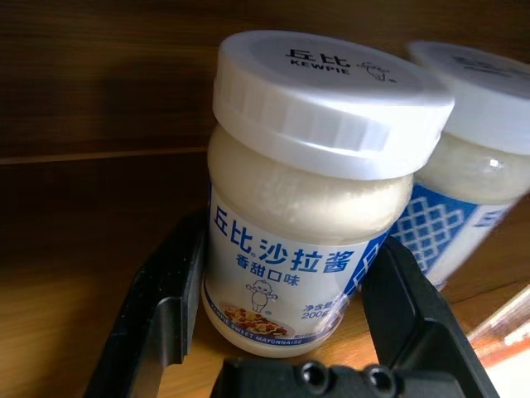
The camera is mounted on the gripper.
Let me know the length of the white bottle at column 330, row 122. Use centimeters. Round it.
9 centimetres
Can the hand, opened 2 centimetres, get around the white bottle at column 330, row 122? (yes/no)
No
